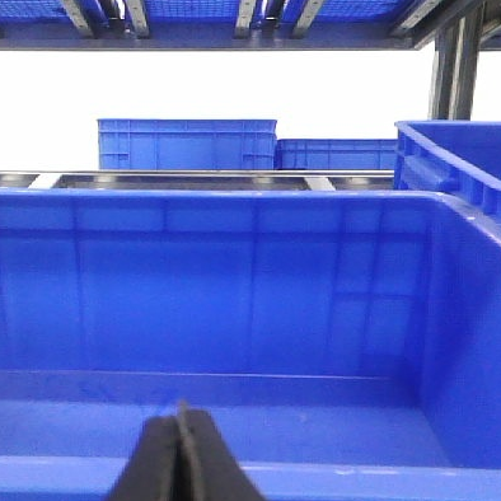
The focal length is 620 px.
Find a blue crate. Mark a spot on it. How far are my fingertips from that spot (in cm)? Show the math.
Where the fingertips would meet: at (182, 461), depth: about 11.7 cm
Blue crate: at (132, 144), depth: about 151.6 cm
Ahead = object depth - fingertip depth = 151.6 - 11.7 = 139.9 cm
Right of the fingertips: about -8.4 cm
Down from the fingertips: about -38.3 cm
Straight-line distance = sqrt(ahead^2 + right^2 + down^2) = sqrt(139.9^2 + (-8.4)^2 + (-38.3)^2) = 145.3 cm
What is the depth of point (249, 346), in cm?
52.0
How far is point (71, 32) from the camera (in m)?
2.096
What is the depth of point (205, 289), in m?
0.500
